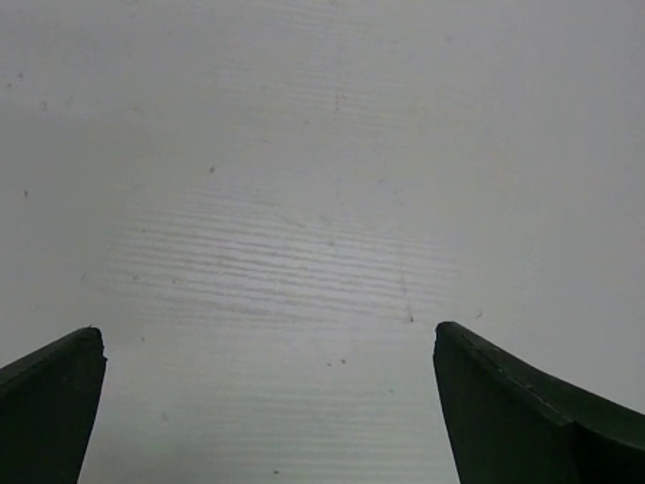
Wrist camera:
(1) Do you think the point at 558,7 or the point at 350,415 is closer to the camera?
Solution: The point at 350,415.
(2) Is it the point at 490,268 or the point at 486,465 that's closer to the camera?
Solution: The point at 486,465.
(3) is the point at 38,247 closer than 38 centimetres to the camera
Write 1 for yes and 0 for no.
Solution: 1
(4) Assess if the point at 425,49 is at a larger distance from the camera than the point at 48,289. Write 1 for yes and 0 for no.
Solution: 1
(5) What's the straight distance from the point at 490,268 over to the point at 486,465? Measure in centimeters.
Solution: Approximately 20.8 centimetres.
